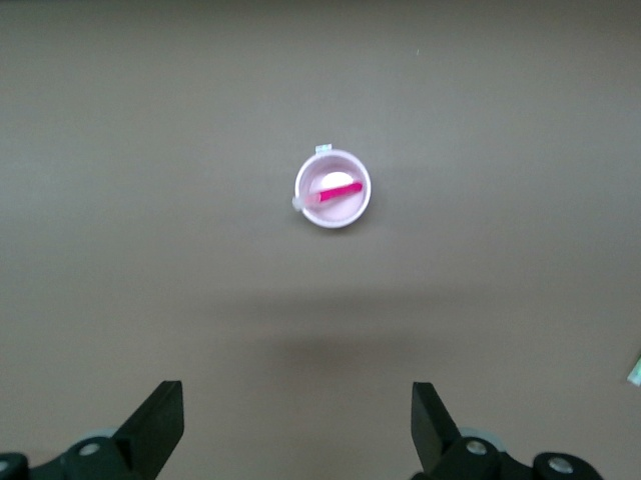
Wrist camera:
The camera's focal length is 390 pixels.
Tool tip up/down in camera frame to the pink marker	up
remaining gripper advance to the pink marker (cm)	33
